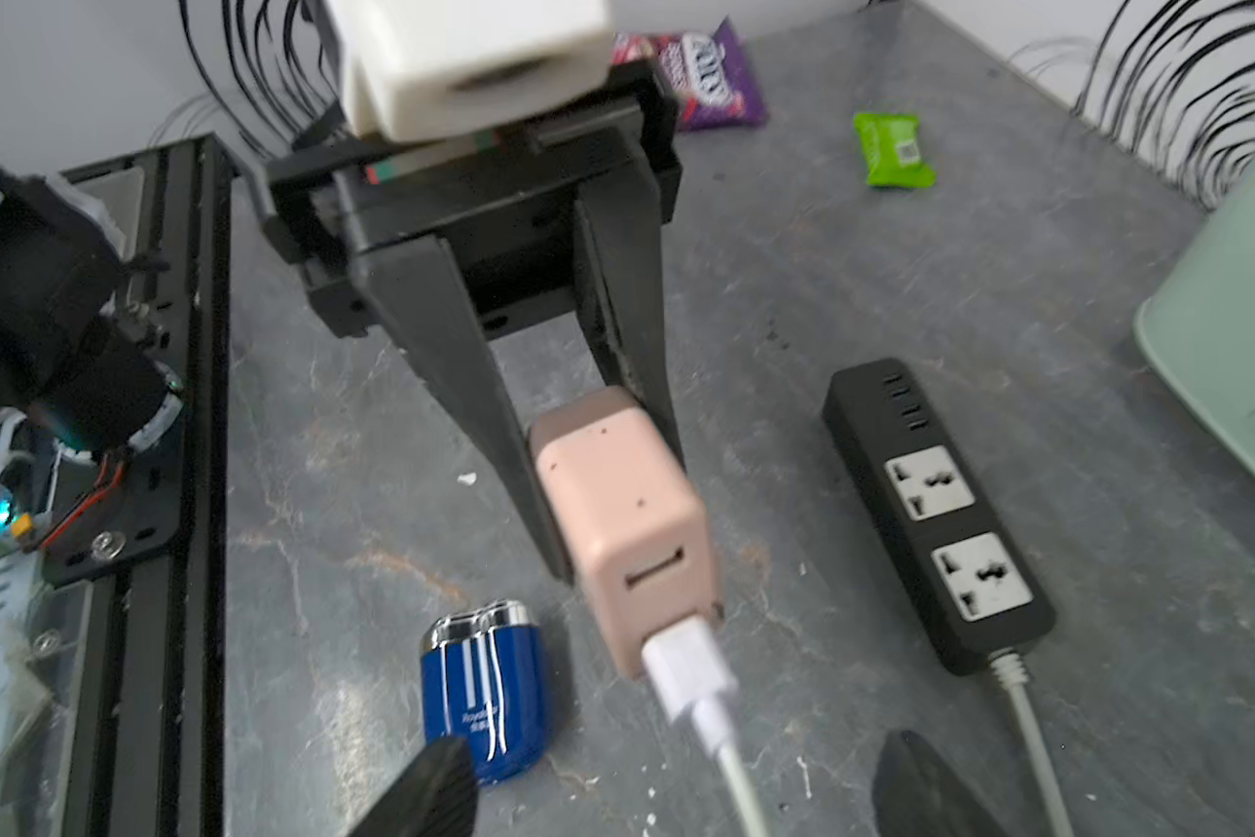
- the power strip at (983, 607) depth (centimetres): 30.1
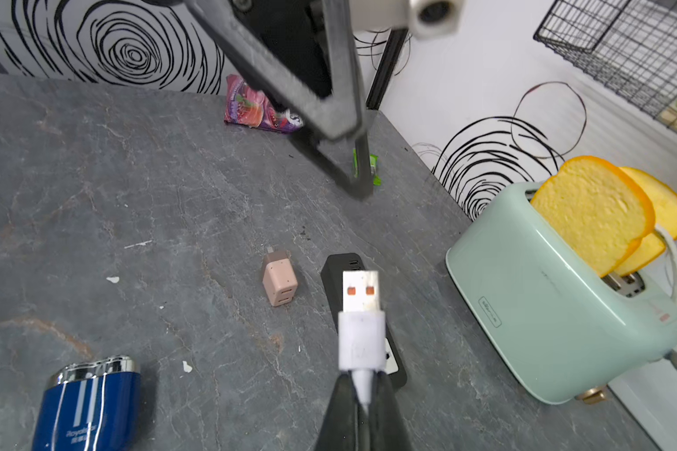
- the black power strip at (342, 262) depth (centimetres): 37.5
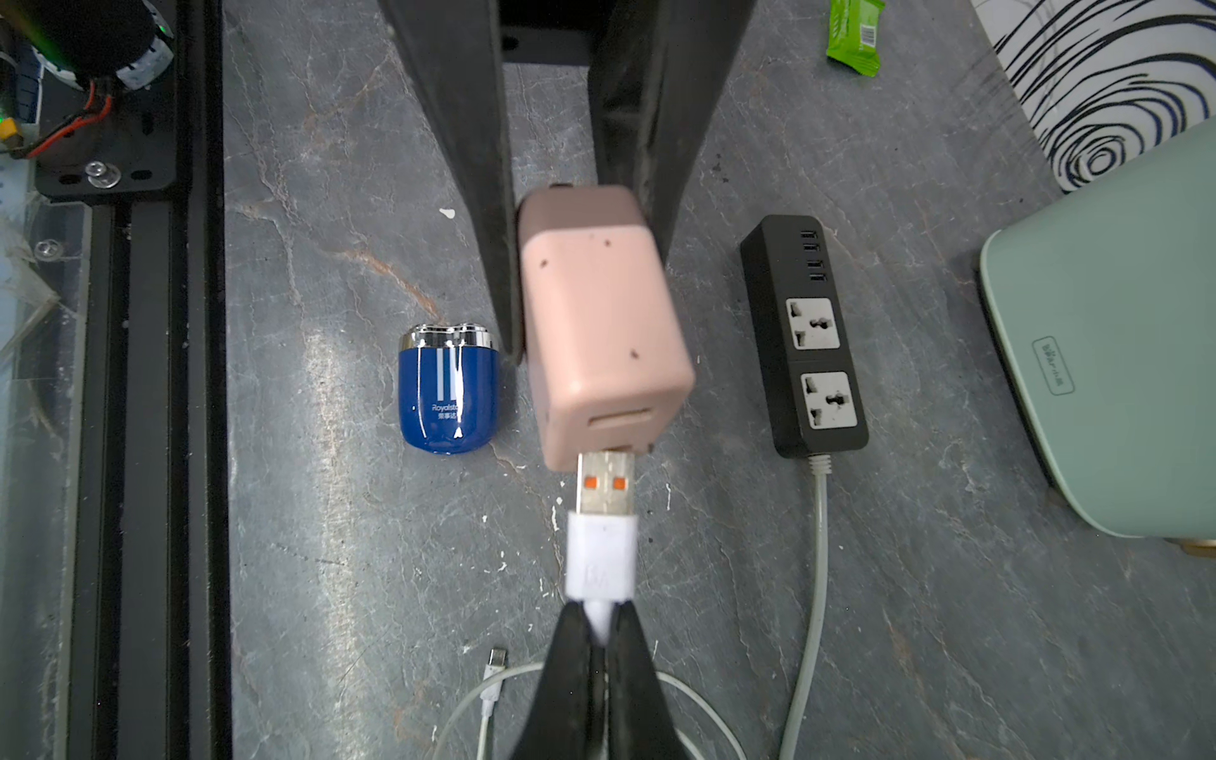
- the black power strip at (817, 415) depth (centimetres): 27.4
